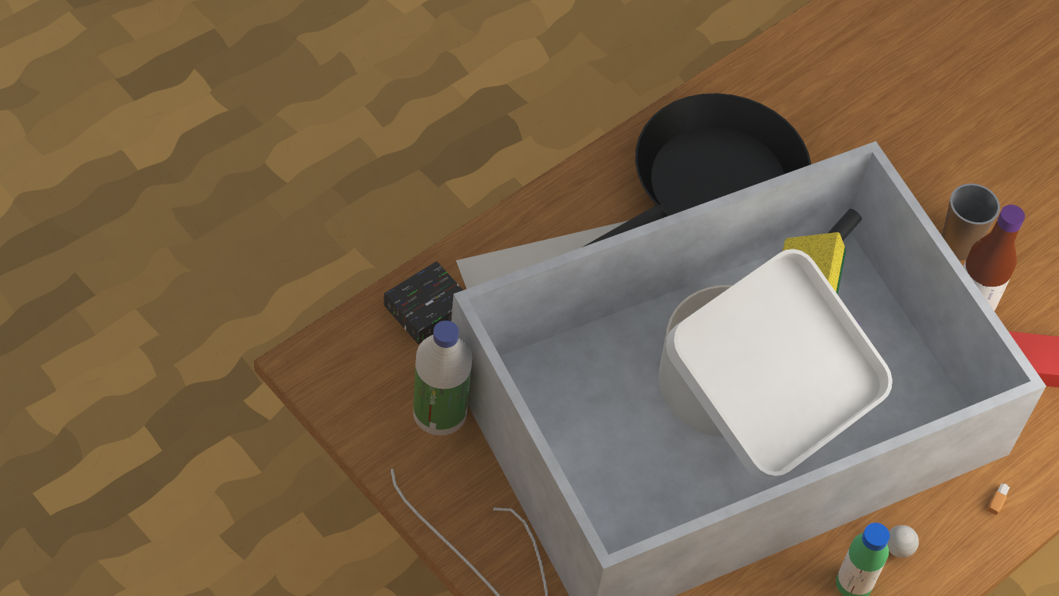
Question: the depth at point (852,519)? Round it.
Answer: 2.6 metres

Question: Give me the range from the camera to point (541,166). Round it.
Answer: 3.7 metres

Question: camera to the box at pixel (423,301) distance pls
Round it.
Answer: 2.7 metres

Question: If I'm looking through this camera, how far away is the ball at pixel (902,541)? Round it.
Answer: 2.6 metres

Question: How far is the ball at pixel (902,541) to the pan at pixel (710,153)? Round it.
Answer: 0.6 metres

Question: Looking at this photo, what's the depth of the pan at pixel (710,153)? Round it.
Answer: 2.9 metres

